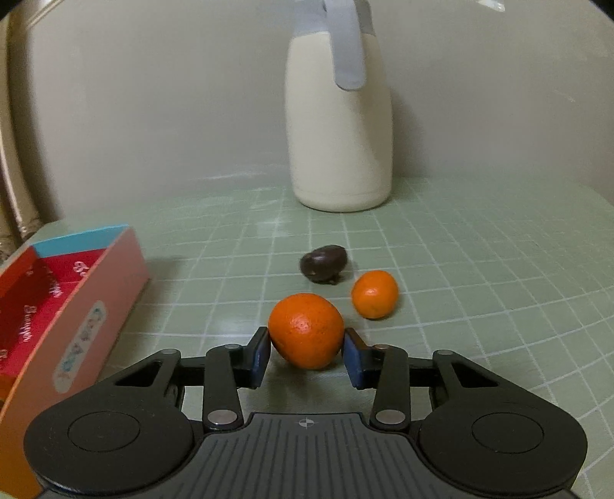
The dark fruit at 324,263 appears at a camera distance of 20.9 cm.
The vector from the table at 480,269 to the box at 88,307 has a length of 30.7 cm.
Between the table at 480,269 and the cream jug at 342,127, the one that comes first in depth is the table.
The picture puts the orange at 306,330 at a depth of 12.1 cm.
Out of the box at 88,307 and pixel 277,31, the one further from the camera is pixel 277,31.
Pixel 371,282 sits 17.9 cm from the camera.
